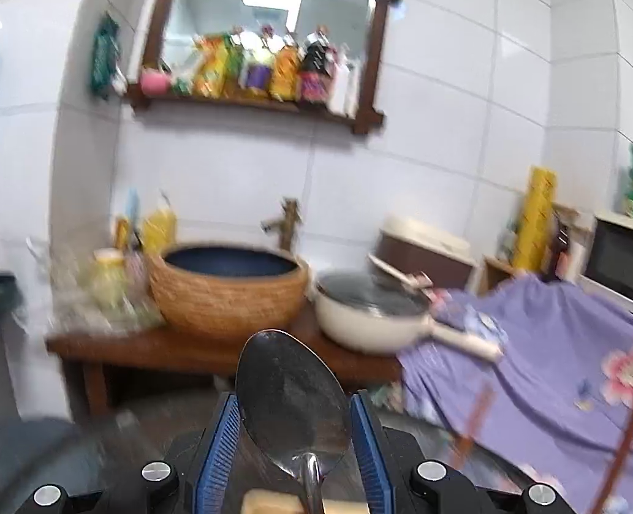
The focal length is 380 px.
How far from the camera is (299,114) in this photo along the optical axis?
1033 millimetres

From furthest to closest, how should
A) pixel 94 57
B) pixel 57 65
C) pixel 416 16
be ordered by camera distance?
1. pixel 416 16
2. pixel 94 57
3. pixel 57 65

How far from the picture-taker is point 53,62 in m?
0.560

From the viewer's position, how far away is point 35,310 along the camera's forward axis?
63.6cm

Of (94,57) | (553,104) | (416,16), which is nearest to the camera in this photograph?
(94,57)

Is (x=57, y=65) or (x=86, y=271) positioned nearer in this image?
(x=57, y=65)

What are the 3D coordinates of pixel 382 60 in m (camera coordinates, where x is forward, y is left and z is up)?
(1.053, -0.208, 0.617)

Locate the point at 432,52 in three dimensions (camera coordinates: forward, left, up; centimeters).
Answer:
(109.9, -39.3, 70.1)

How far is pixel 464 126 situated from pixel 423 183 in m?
0.266

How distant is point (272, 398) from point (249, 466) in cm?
40.1

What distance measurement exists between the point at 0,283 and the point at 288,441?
0.788 m

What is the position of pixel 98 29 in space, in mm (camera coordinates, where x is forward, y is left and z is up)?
(658, 494, 559)

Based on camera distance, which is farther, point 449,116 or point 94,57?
point 449,116

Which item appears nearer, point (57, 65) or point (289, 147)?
point (57, 65)

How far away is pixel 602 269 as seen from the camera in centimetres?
86.2

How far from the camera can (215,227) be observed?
1110mm

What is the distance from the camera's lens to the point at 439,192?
122.1 centimetres

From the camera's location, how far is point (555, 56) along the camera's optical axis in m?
1.137

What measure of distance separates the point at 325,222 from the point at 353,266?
0.565ft

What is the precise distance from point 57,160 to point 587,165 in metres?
1.522

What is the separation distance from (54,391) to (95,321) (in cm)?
24.9

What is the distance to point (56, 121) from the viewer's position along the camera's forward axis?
1.957 ft

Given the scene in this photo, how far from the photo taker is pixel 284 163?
3.633 ft
